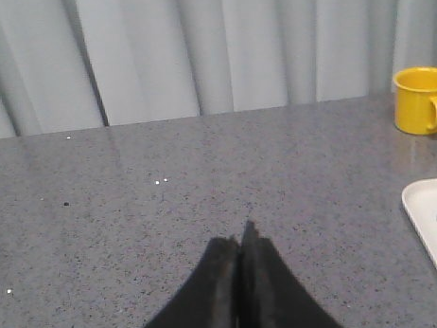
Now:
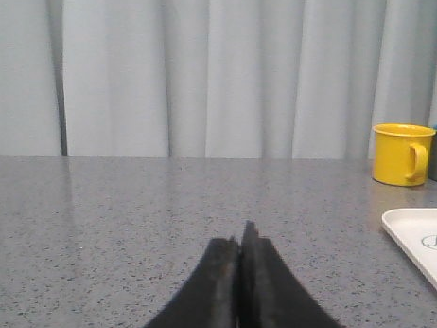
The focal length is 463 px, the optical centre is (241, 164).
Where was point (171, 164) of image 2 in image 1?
[203, 123]
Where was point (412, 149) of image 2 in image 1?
[432, 103]
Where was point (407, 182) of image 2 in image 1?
[428, 132]
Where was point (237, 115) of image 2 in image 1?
[260, 67]
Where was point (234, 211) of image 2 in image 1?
[269, 191]
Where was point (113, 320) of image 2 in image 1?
out of view
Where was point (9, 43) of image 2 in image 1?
[31, 29]
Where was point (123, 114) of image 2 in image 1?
[151, 80]
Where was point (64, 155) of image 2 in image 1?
[104, 122]
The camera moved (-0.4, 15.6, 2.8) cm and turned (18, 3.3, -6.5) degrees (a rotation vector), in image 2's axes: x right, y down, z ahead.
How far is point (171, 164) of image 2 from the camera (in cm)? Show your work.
Match in image 1: (203, 123)
Lens distortion: small
With the camera's turn undone = (203, 123) rotated by (-18, -3.3, 6.5) degrees = (171, 265)
Disparity in y = 265 - 164 = 101 px
Pixels from centre = 265 - 164 = 101 px
Depth = (focal length * move down - pixels from centre * move ahead) / disparity = (463 * 15.6 - 101 * 2.8) / 101 = (7222.8 - 282.8) / 101 = 6940 / 101 = 68.7 cm
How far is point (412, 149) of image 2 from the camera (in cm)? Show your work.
Match in image 1: (432, 103)
Lens distortion: small
With the camera's turn undone = (432, 103) rotated by (-18, -3.3, 6.5) degrees = (401, 270)
Disparity in y = 270 - 149 = 121 px
Pixels from centre = 270 - 164 = 106 px
Depth = (focal length * move down - pixels from centre * move ahead) / disparity = (463 * 15.6 - 106 * 2.8) / 121 = (7222.8 - 296.8) / 121 = 6926 / 121 = 57.2 cm
